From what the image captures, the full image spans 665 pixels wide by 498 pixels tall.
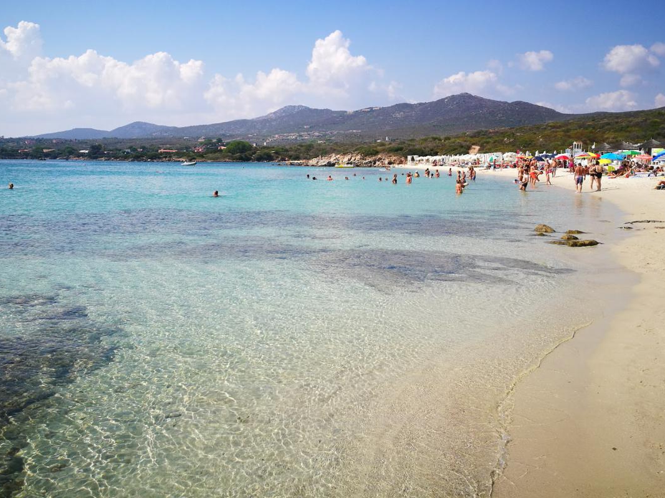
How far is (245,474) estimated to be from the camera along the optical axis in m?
4.28

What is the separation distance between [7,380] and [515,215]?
21248 millimetres

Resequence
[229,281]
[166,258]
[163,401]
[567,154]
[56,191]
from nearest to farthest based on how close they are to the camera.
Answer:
[163,401] → [229,281] → [166,258] → [56,191] → [567,154]

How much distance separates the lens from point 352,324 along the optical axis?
26.6 ft

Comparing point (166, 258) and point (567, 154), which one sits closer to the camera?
point (166, 258)

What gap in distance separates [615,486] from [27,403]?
232 inches

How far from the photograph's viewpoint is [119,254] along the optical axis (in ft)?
44.8

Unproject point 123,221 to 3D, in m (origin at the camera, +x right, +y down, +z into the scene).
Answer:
(-9.29, -1.20, 21.16)

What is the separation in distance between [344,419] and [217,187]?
150 feet

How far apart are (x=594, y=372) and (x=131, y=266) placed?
10.4 metres

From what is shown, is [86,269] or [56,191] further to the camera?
[56,191]

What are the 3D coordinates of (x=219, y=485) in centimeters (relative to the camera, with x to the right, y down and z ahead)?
(-98, 203, 413)

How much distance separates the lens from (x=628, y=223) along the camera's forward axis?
18273mm

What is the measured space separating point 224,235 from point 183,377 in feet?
38.6

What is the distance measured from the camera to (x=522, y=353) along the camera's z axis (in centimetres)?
678

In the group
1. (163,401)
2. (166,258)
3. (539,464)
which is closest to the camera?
(539,464)

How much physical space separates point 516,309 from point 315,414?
4885 millimetres

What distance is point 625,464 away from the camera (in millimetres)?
4314

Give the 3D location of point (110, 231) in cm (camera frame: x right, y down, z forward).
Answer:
(-852, -68, 1824)

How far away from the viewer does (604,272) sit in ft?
36.5

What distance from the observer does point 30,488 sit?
400cm

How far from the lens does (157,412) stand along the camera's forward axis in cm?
529
